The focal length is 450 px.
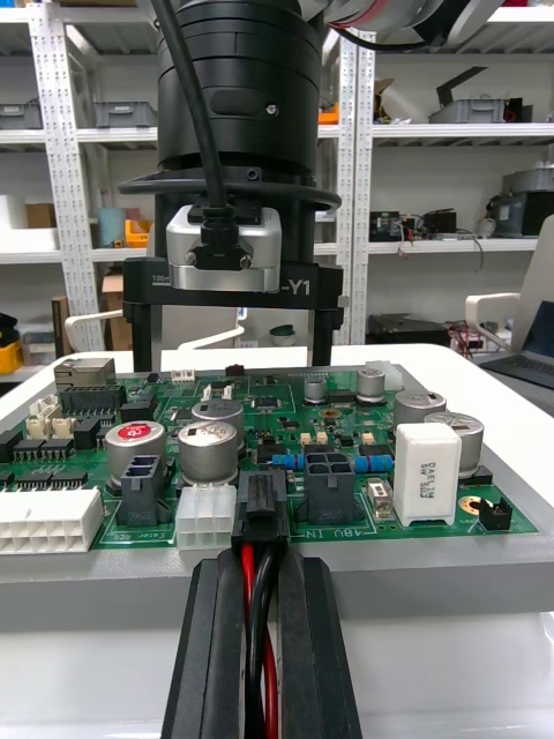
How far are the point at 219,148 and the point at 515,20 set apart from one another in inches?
106.99

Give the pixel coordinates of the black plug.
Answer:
(260, 509)

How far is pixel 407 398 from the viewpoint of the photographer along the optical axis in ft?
0.56

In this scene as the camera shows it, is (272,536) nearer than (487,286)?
Yes

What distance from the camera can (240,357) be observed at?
766 mm

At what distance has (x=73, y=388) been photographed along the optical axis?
0.690ft

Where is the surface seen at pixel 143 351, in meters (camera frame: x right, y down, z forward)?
(-0.073, -0.009, 0.254)

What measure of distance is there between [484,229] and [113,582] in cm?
291.6

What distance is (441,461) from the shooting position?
11.7cm

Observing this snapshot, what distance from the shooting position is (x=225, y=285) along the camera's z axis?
175 mm

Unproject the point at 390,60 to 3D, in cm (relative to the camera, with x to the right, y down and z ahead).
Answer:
(64.6, -169.1, 246.2)

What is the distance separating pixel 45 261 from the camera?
2.24m

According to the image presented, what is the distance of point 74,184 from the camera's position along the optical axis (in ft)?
7.11

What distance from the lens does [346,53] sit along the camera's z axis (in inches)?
83.62

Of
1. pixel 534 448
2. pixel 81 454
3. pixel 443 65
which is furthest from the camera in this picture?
pixel 443 65

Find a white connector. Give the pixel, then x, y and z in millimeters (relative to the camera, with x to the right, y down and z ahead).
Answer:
(206, 519), at (-16, 37, 111)

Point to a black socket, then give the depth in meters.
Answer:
(327, 478), 0.119 meters

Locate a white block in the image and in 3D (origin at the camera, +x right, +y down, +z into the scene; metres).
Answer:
(426,473), at (0.040, 0.028, 0.118)

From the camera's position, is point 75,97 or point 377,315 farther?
point 377,315

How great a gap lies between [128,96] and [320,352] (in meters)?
2.75

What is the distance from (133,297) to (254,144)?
0.319ft
